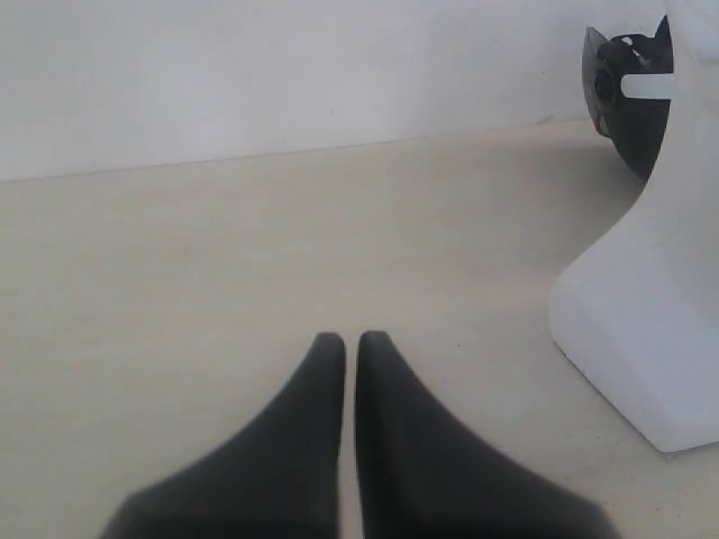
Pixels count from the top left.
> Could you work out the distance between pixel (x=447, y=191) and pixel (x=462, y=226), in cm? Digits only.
6.8
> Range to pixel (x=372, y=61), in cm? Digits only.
60.1
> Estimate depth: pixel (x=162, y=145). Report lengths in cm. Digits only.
60.8
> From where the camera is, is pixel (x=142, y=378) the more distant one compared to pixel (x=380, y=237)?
no
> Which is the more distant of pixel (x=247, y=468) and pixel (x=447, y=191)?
pixel (x=447, y=191)
